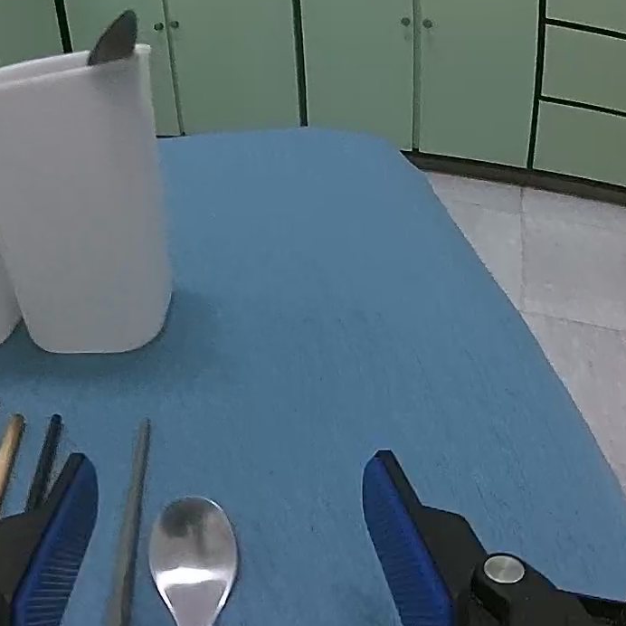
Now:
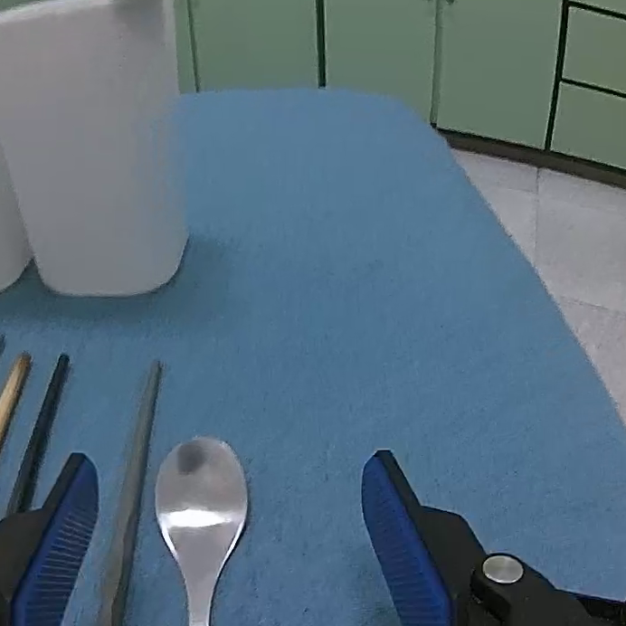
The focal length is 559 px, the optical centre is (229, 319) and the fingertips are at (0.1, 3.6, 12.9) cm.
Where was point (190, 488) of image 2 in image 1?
[182, 547]
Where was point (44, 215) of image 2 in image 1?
[33, 274]
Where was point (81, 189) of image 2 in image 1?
[67, 252]
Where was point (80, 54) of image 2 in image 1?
[63, 119]
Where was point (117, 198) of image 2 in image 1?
[102, 260]
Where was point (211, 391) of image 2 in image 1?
[200, 447]
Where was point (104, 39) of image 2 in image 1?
[85, 104]
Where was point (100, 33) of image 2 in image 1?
[81, 99]
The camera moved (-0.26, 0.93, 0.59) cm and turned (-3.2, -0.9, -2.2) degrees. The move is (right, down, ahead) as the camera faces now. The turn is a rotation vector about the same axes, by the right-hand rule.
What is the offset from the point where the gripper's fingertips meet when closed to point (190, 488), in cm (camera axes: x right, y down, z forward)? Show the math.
Same point in image 1: (182, 547)
Lens distortion: too large to triangulate
Depth by eye ≈ 15.5 cm
Right of the camera = (x − centre x) × depth ÷ focal length = (190 − 229) × 15.5 ÷ 559 = -1.1 cm
Down from the camera = (y − centre y) × depth ÷ focal length = (488 − 319) × 15.5 ÷ 559 = 4.7 cm
From the fingertips = (right, down, depth) − fingertips = (-1.1, 4.7, 15.5) − (0.1, 3.6, 12.9) = (-1.2, 1.1, 2.6) cm
Between the fingers? no
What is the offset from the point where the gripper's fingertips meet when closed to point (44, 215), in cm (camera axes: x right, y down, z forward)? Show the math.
Same point in image 1: (33, 274)
Lens distortion: too large to triangulate
Depth by eye ≈ 21.5 cm
Right of the camera ≈ -7.5 cm
Down from the camera ≈ -4.2 cm
From the fingertips = (right, down, depth) − fingertips = (-7.5, -4.2, 21.5) − (0.1, 3.6, 12.9) = (-7.6, -7.8, 8.6) cm
Between the fingers? no
